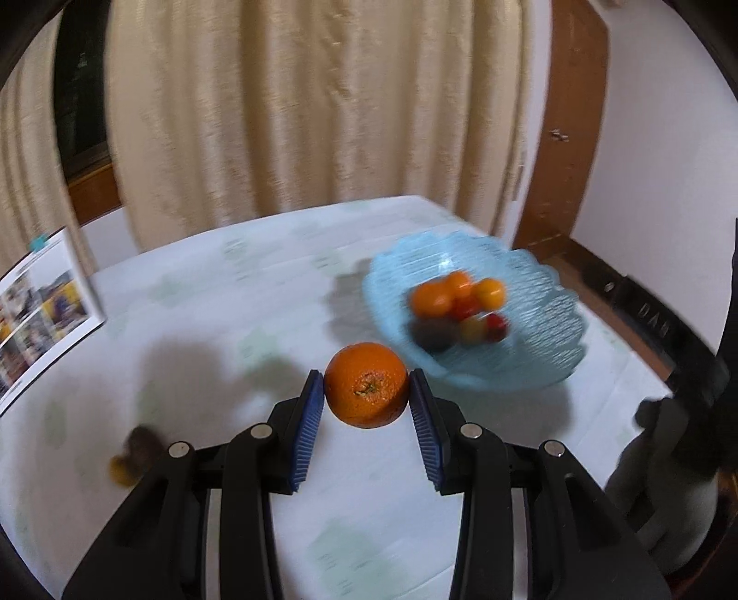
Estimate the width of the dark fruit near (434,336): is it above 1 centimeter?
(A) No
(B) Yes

(B)

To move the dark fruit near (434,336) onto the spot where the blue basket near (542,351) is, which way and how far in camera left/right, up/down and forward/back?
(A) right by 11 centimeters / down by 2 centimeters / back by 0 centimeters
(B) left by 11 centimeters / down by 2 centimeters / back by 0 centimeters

(A)

